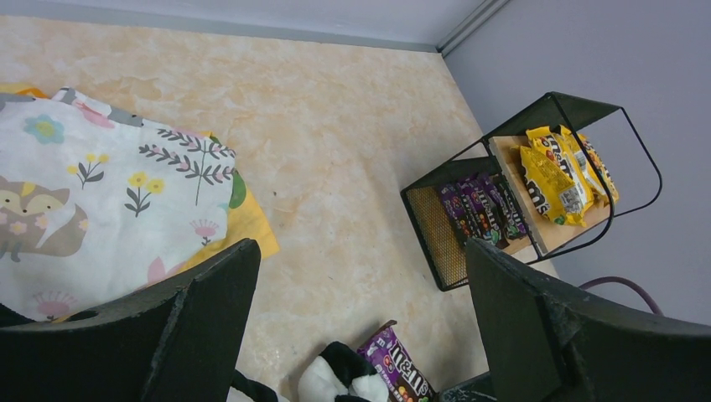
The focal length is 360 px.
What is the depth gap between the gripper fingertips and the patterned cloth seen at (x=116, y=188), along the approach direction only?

118 millimetres

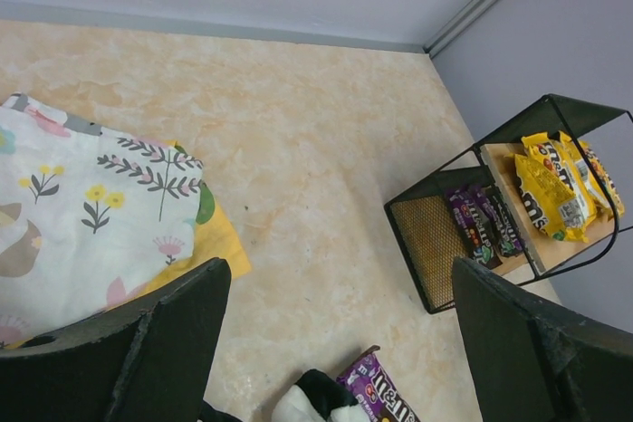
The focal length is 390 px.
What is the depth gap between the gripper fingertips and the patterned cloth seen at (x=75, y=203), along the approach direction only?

118 millimetres

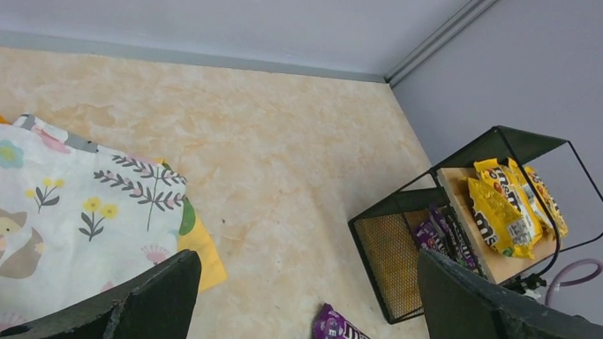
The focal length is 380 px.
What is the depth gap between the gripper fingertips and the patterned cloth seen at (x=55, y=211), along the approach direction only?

120 millimetres

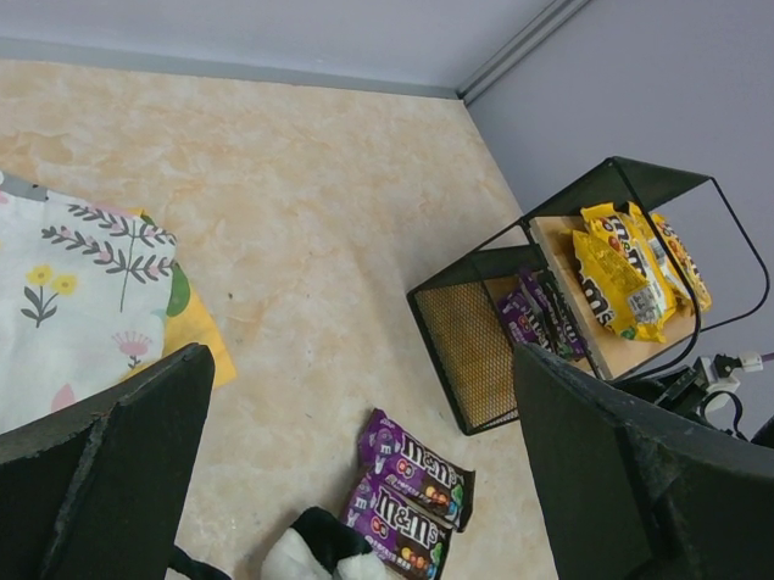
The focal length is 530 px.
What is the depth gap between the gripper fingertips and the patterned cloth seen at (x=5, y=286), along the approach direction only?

117 millimetres

